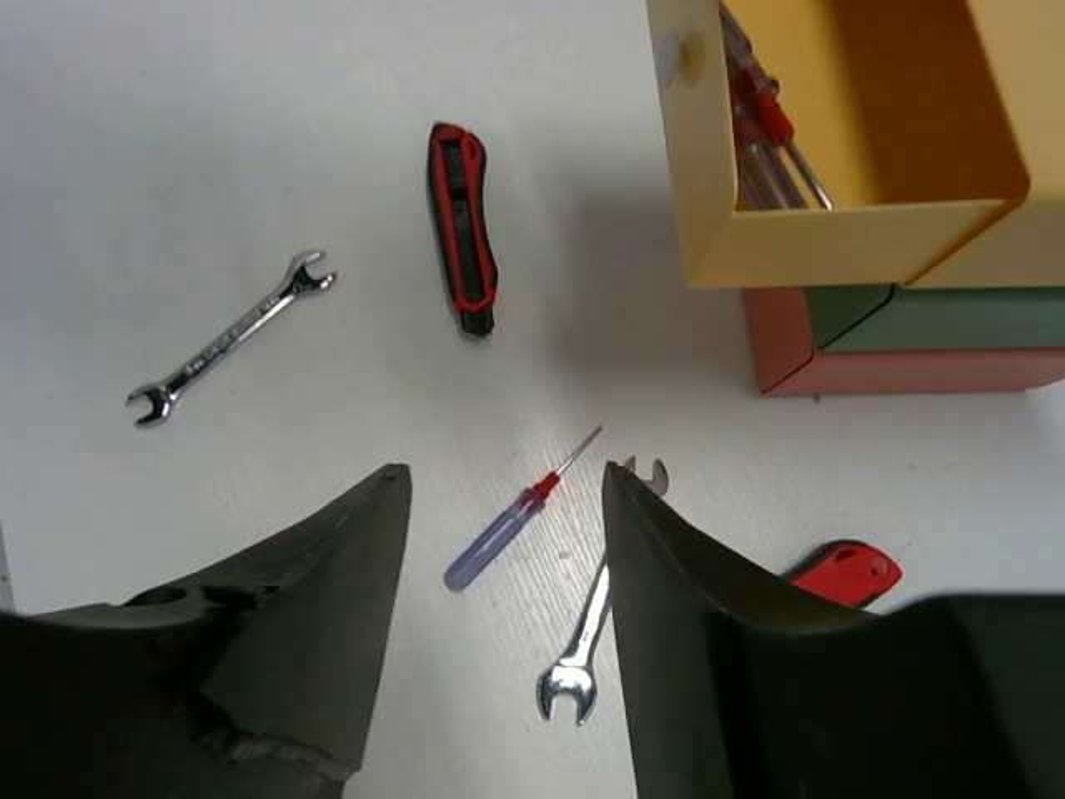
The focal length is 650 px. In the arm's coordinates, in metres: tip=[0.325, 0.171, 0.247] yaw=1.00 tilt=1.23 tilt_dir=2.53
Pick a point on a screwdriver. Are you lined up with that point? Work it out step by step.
Screwdriver: pixel (530, 500)
Where the gripper would land if lowered vertically: (473, 576)
Gap right in the image ≈ 0.031 m
Gap up in the image ≈ 0.044 m
Image right, in the arm's axes = (cos(yaw), sin(yaw)) = (cos(1.00), sin(1.00)) = (0.540, 0.841)
Image up, in the arm's axes = (-sin(yaw), cos(yaw)) = (-0.841, 0.540)
Move = gap right · image right + gap up · image up = 0.031 · (0.540, 0.841) + 0.044 · (-0.841, 0.540) = (-0.020, 0.050) m
Target = tip + move = (0.325, 0.171) + (-0.020, 0.050) = (0.305, 0.221) m
Distance to move = √((-0.020)² + 0.050²) = 0.054 m
Lined up (within 0.02 m)? 0.054 ≥ 0.02, so no
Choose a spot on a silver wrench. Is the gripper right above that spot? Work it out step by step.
Silver wrench: pixel (297, 283)
Where the gripper would land if lowered vertically: (473, 576)
Gap right in the image ≈ -0.118 m
Gap up in the image ≈ 0.178 m
Image right, in the arm's axes = (cos(yaw), sin(yaw)) = (cos(1.00), sin(1.00)) = (0.540, 0.841)
Image up, in the arm's axes = (-sin(yaw), cos(yaw)) = (-0.841, 0.540)
Move = gap right · image right + gap up · image up = -0.118 · (0.540, 0.841) + 0.178 · (-0.841, 0.540) = (-0.213, -0.003) m
Target = tip + move = (0.325, 0.171) + (-0.213, -0.003) = (0.112, 0.168) m
Distance to move = √((-0.213)² + (-0.003)²) = 0.213 m
Lined up (within 0.02 m)? 0.213 ≥ 0.02, so no
